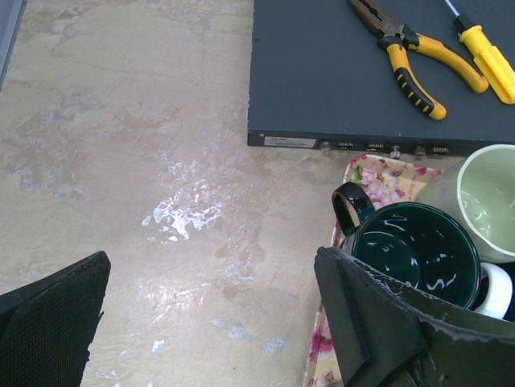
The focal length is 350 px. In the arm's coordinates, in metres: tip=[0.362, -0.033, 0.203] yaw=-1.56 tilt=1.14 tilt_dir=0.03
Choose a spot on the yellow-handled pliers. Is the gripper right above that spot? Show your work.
Yellow-handled pliers: at (397, 38)
Where the gripper would land: (231, 283)
Gap right in the image ≈ 0.159 m
Gap up in the image ≈ 0.224 m
Image right, in the arm's axes = (cos(yaw), sin(yaw)) = (cos(-1.56), sin(-1.56)) = (0.011, -1.000)
Image up, in the arm's axes = (-sin(yaw), cos(yaw)) = (1.000, 0.011)
Move = gap right · image right + gap up · image up = 0.159 · (0.011, -1.000) + 0.224 · (1.000, 0.011) = (0.226, -0.157) m
Target = tip + move = (0.362, -0.033) + (0.226, -0.157) = (0.588, -0.190) m
Distance to move = √(0.226² + (-0.157)²) = 0.275 m
Lined up (within 0.02 m)? 0.275 ≥ 0.02, so no
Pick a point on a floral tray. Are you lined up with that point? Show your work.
Floral tray: at (393, 179)
Where the gripper would land: (231, 283)
Gap right in the image ≈ 0.162 m
Gap up in the image ≈ 0.101 m
Image right, in the arm's axes = (cos(yaw), sin(yaw)) = (cos(-1.56), sin(-1.56)) = (0.011, -1.000)
Image up, in the arm's axes = (-sin(yaw), cos(yaw)) = (1.000, 0.011)
Move = gap right · image right + gap up · image up = 0.162 · (0.011, -1.000) + 0.101 · (1.000, 0.011) = (0.103, -0.161) m
Target = tip + move = (0.362, -0.033) + (0.103, -0.161) = (0.465, -0.194) m
Distance to move = √(0.103² + (-0.161)²) = 0.191 m
Lined up (within 0.02 m)? 0.191 ≥ 0.02, so no
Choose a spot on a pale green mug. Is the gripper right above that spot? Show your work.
Pale green mug: at (490, 191)
Where the gripper would land: (231, 283)
Gap right in the image ≈ 0.229 m
Gap up in the image ≈ 0.076 m
Image right, in the arm's axes = (cos(yaw), sin(yaw)) = (cos(-1.56), sin(-1.56)) = (0.011, -1.000)
Image up, in the arm's axes = (-sin(yaw), cos(yaw)) = (1.000, 0.011)
Move = gap right · image right + gap up · image up = 0.229 · (0.011, -1.000) + 0.076 · (1.000, 0.011) = (0.079, -0.228) m
Target = tip + move = (0.362, -0.033) + (0.079, -0.228) = (0.441, -0.261) m
Distance to move = √(0.079² + (-0.228)²) = 0.241 m
Lined up (within 0.02 m)? 0.241 ≥ 0.02, so no
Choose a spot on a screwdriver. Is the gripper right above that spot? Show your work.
Screwdriver: at (495, 68)
Where the gripper would land: (231, 283)
Gap right in the image ≈ 0.242 m
Gap up in the image ≈ 0.187 m
Image right, in the arm's axes = (cos(yaw), sin(yaw)) = (cos(-1.56), sin(-1.56)) = (0.011, -1.000)
Image up, in the arm's axes = (-sin(yaw), cos(yaw)) = (1.000, 0.011)
Move = gap right · image right + gap up · image up = 0.242 · (0.011, -1.000) + 0.187 · (1.000, 0.011) = (0.190, -0.240) m
Target = tip + move = (0.362, -0.033) + (0.190, -0.240) = (0.552, -0.273) m
Distance to move = √(0.190² + (-0.240)²) = 0.306 m
Lined up (within 0.02 m)? 0.306 ≥ 0.02, so no
